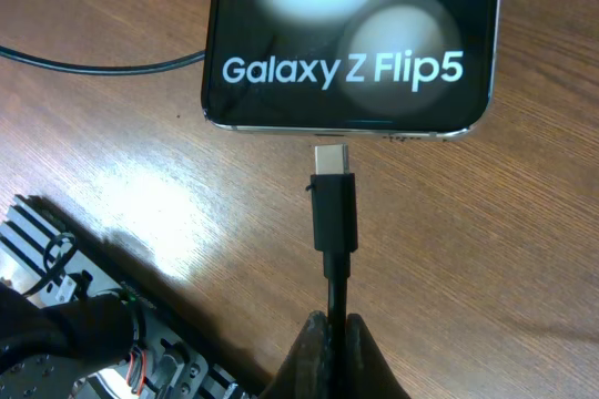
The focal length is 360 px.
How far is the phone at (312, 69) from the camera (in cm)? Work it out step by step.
Physical size ≈ 6.4 cm
Endpoints: (204, 69), (494, 69)
Apparent size = 494 - 204 = 290 px
Distance = focal length * physical size / apparent size = 360 * 6.4 / 290 = 7.9 cm
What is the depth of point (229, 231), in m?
0.334
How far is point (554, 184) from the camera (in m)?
0.259
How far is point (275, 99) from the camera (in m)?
0.081
